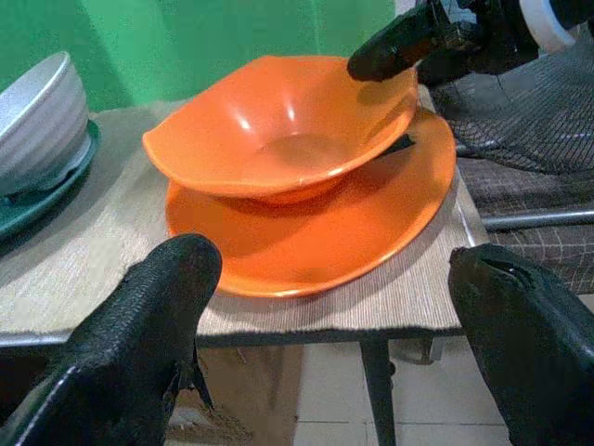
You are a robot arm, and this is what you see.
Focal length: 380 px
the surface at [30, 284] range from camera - 268 millimeters
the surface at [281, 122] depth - 330 millimeters
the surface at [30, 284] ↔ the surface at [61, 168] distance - 106 millimeters
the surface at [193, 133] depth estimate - 293 millimeters
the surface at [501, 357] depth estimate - 77 millimeters
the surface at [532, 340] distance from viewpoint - 68 millimeters
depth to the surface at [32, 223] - 322 millimeters
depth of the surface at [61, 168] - 322 millimeters
